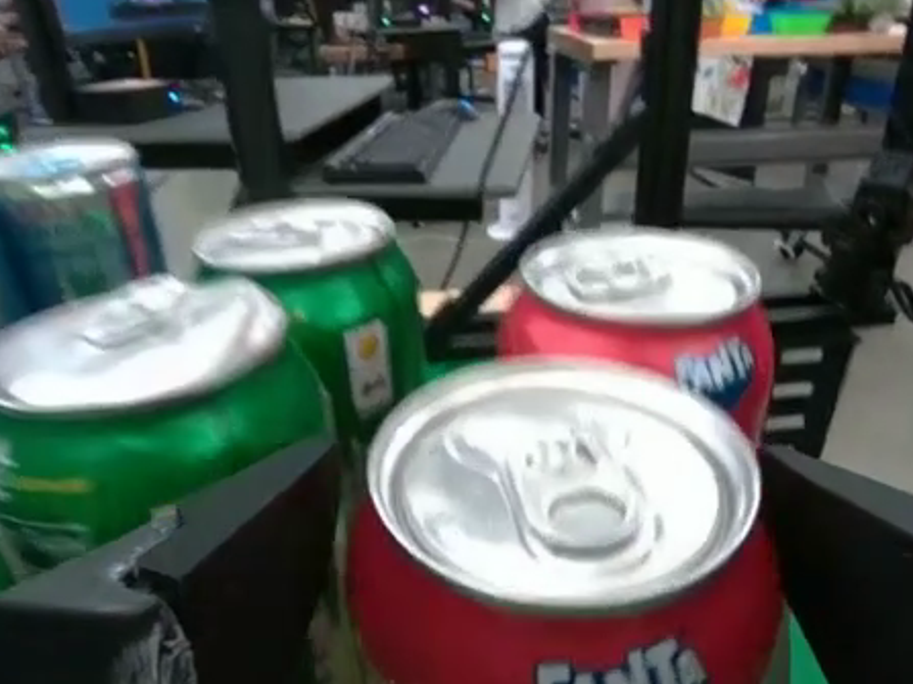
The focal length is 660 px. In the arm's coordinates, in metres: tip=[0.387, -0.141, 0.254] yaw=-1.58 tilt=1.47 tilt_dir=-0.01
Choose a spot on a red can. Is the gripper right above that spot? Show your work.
Red can: at (570, 538)
Spot straight below the gripper: (544, 475)
Error right in the image ~ 0.000 m
Error up in the image ~ -0.028 m
Image right, in the arm's axes = (cos(yaw), sin(yaw)) = (cos(-1.58), sin(-1.58)) = (-0.009, -1.000)
Image up, in the arm's axes = (-sin(yaw), cos(yaw)) = (1.000, -0.009)
Move = error right * image right + error up * image up = 0.000 * (-0.009, -1.000) + (-0.028) * (1.000, -0.009) = (-0.028, 0.000) m
New position = tip + move = (0.387, -0.141) + (-0.028, 0.000) = (0.359, -0.141) m
Distance to move = sqrt((-0.028)**2 + 0.000**2) = 0.028 m
Lined up (within 0.02 m)? 0.028 >= 0.02, so no
